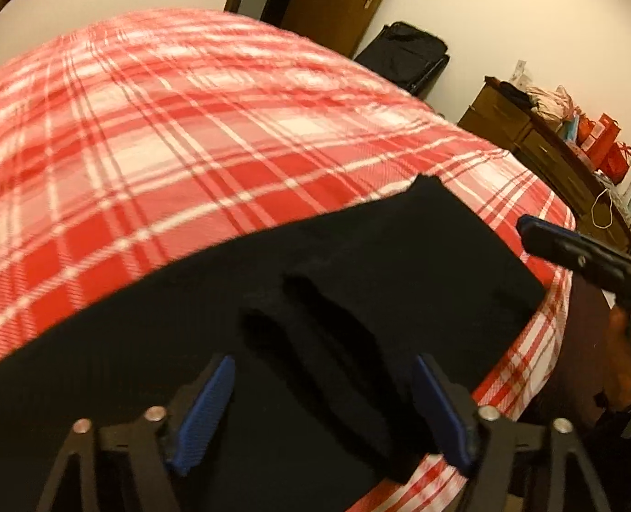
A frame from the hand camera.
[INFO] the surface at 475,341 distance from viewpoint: 13.7 cm
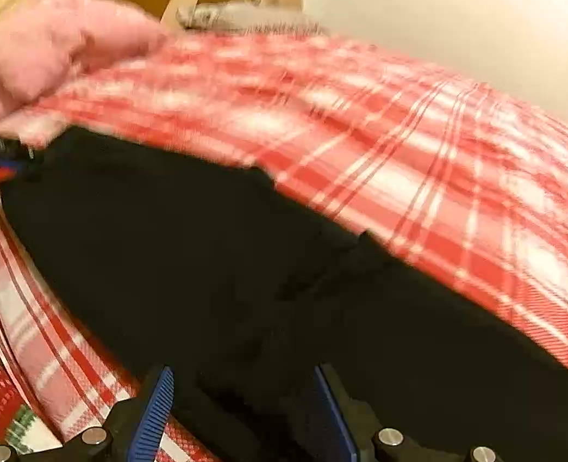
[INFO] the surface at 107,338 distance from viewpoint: 15.9 cm
